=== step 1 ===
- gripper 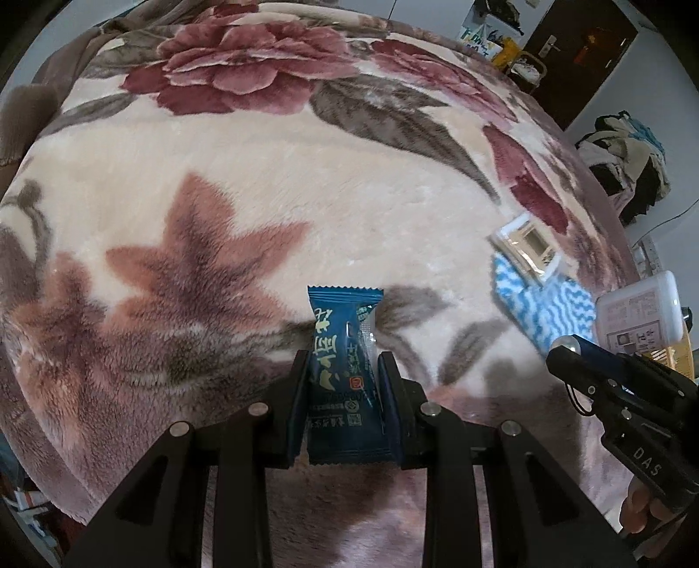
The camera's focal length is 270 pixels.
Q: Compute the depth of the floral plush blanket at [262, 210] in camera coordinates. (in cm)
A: 20.0
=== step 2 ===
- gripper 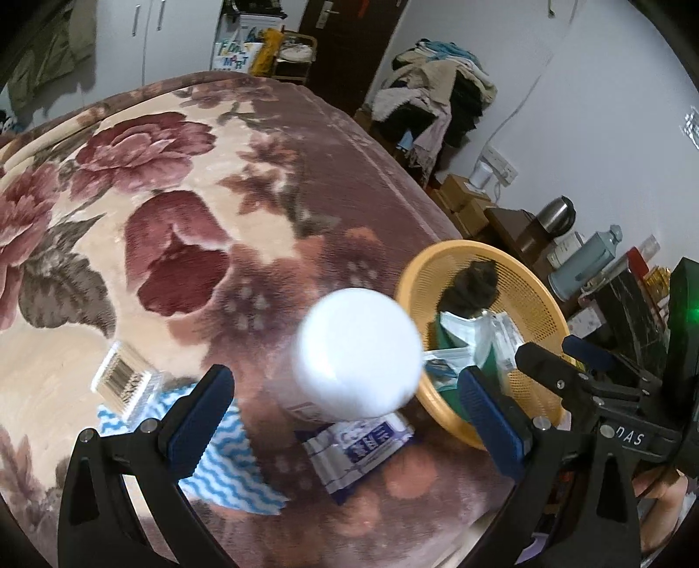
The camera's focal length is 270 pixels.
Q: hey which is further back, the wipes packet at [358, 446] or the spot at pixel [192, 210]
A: spot at pixel [192, 210]
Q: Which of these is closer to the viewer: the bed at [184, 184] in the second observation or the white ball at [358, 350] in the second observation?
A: white ball
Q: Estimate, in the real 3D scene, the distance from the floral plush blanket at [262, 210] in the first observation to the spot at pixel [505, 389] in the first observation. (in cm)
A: 24.9
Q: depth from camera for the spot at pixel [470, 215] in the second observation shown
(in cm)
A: 130.3
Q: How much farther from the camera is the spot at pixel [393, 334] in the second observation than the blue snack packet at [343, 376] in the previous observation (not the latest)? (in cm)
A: 9.5
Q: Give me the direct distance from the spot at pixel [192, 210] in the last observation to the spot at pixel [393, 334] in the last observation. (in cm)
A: 37.3
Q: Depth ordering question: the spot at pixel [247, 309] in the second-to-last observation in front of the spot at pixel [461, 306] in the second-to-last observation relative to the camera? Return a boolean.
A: True
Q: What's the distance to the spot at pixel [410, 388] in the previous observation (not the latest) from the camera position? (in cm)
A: 9.2
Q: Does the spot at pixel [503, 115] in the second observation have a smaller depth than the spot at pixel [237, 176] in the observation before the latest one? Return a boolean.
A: False
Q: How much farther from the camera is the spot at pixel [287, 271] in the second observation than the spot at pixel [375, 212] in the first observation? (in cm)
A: 13.0
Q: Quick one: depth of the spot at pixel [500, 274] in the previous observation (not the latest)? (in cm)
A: 22.2
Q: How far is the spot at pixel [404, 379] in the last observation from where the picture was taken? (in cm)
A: 18.6
